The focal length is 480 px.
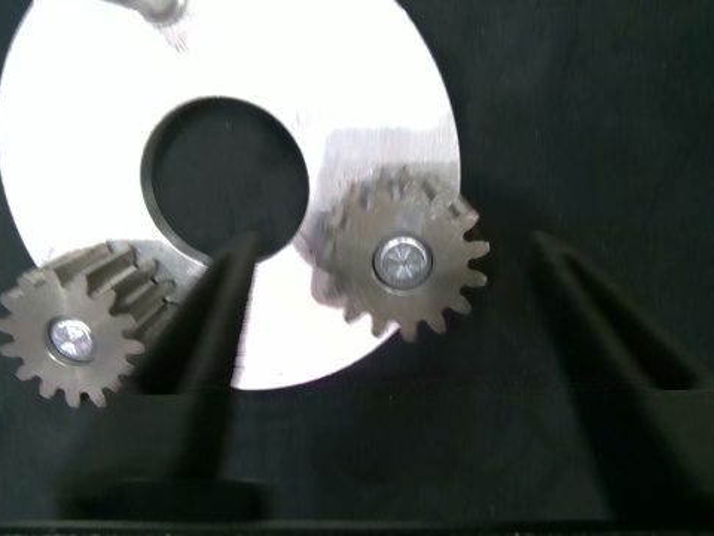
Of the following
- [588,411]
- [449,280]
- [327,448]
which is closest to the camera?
[588,411]

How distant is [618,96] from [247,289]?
115 millimetres

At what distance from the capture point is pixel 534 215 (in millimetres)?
148

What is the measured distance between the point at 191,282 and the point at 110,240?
0.092 ft

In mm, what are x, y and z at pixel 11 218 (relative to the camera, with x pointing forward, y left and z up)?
(156, 114, 16)

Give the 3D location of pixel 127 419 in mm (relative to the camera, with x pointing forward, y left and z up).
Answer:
(73, 35, -23)

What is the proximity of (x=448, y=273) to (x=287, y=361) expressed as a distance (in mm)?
68

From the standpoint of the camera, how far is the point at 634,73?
134 millimetres

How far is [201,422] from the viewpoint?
0.076m

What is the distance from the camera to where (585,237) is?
149 millimetres

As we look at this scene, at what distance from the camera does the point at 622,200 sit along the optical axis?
0.145m

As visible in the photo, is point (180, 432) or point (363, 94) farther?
point (363, 94)

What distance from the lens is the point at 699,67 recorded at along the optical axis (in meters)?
0.133

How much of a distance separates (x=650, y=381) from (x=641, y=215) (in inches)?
3.05

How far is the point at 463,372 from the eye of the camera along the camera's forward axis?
0.167 m

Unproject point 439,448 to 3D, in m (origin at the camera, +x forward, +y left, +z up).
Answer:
(0.177, -0.030, -0.066)

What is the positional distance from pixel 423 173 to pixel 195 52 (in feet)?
0.237

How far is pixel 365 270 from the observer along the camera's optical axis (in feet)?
0.408

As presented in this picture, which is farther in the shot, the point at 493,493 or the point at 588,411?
the point at 493,493

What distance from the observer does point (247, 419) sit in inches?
6.97

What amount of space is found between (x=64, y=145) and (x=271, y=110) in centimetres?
6.4

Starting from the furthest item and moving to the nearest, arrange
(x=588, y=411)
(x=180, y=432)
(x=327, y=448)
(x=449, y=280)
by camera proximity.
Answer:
(x=327, y=448) > (x=449, y=280) > (x=588, y=411) > (x=180, y=432)

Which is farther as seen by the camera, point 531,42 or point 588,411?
point 531,42
